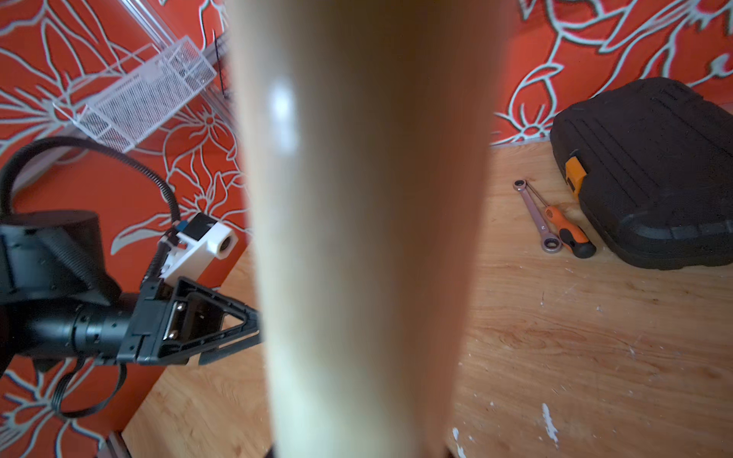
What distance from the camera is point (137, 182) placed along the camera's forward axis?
611 millimetres

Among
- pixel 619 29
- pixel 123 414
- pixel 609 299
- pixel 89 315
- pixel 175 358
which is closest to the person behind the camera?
pixel 175 358

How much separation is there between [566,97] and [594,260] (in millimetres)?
275

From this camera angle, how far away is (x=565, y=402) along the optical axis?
255mm

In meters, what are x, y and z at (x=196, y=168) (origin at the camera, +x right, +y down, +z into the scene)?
(-0.453, -0.144, 0.715)

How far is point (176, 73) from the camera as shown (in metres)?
0.587

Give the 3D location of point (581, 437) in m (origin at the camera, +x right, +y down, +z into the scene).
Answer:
(0.206, 0.185, 0.237)

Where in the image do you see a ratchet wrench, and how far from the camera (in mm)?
[535,215], 382 mm

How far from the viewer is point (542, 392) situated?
26.8cm

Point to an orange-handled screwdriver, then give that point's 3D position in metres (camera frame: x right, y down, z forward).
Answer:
[567, 232], at (0.268, 0.011, 0.329)

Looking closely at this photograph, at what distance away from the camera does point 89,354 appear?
0.772 feet

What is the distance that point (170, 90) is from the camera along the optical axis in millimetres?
577

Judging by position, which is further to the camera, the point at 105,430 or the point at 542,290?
the point at 105,430

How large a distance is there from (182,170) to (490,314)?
77.4 cm

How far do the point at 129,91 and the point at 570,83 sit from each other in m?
0.808

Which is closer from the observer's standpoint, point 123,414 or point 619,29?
point 619,29

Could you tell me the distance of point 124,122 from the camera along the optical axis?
51.2 centimetres

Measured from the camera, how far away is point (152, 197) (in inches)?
24.98

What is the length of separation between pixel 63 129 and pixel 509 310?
84.0cm
